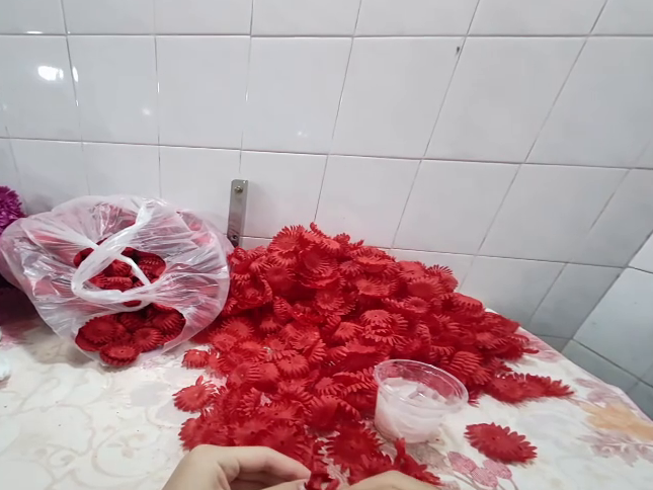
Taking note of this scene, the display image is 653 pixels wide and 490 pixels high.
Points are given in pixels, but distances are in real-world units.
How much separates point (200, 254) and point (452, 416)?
0.363m

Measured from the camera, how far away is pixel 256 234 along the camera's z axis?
0.610m

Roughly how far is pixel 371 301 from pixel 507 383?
0.179 metres

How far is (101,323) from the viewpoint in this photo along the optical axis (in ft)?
1.019

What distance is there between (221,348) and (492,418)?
291 mm

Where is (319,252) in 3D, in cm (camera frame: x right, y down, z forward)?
(-1.2, 1.3, 43.6)

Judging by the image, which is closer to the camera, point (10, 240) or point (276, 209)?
point (10, 240)

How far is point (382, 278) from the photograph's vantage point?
460mm

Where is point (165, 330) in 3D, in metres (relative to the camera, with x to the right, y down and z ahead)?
(-0.196, 0.140, 0.351)

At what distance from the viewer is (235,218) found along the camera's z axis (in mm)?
601

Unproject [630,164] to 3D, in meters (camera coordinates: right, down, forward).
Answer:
(0.449, -0.155, 0.658)

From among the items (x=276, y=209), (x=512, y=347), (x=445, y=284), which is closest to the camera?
(x=512, y=347)

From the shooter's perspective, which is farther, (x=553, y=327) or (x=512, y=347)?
(x=553, y=327)

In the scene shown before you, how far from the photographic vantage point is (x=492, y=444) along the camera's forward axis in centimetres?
28.9

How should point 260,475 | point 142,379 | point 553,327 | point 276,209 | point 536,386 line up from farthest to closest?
point 553,327
point 276,209
point 536,386
point 142,379
point 260,475

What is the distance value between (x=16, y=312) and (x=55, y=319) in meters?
0.166

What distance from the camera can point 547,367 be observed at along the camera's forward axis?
47.0 cm

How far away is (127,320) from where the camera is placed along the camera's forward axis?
345mm

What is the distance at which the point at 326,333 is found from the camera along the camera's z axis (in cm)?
38.3

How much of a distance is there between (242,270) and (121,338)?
20.1 cm

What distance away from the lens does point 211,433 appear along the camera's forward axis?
0.213 metres

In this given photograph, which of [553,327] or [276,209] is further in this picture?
[553,327]

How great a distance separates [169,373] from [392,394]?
225 mm
